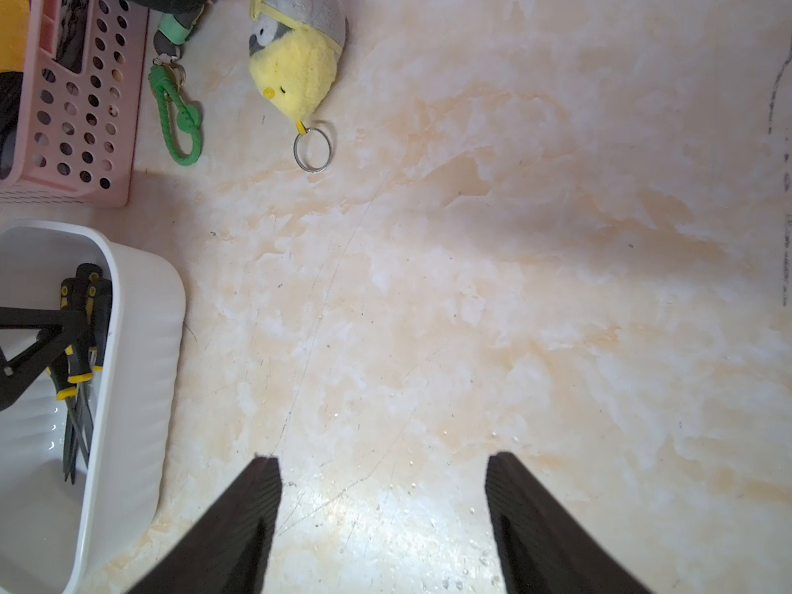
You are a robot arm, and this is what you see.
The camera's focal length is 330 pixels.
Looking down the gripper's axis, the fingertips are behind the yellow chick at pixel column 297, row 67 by 187 millimeters.
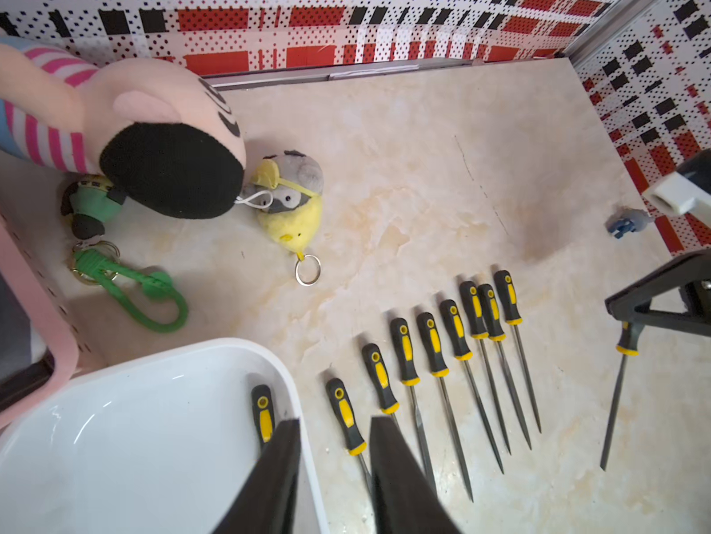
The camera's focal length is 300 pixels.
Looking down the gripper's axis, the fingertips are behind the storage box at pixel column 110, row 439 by 77 millimeters.
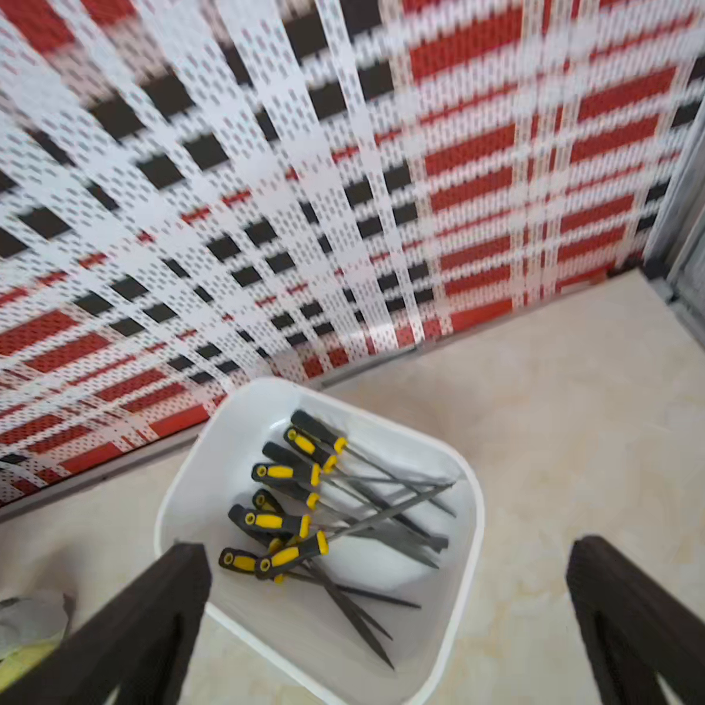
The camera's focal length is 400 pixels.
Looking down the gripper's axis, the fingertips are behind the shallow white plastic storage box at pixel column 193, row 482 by 197 millimeters.
